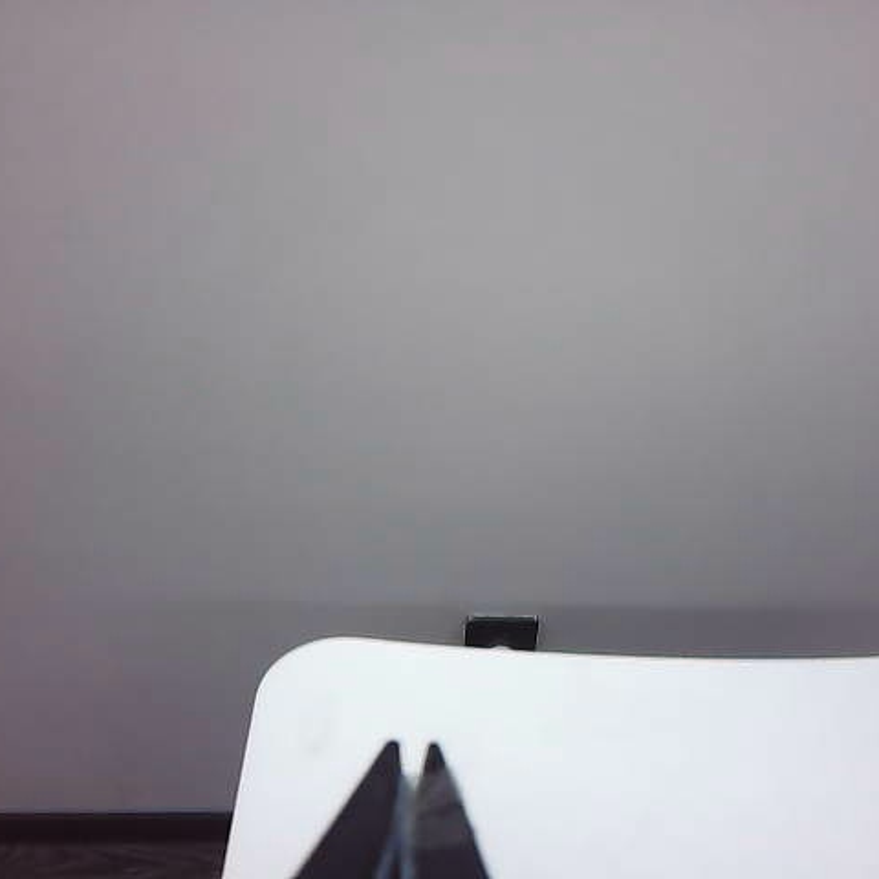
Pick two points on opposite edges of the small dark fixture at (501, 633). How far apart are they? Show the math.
Physical size ≈ 8.8 cm
Edges: (464, 633), (537, 633)
Apparent size = 537 - 464 = 73 px
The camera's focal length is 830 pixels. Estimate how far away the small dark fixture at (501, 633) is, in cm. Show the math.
Depth = focal length × physical size / apparent size = 830 × 8.8 / 73 = 100.1 cm
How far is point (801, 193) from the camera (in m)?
0.77
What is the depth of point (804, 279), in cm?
80.7
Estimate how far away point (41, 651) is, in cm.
95.9
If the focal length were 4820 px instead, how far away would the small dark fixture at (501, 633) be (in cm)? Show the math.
Depth = focal length × physical size / apparent size = 4820 × 8.8 / 73 = 581.0 cm
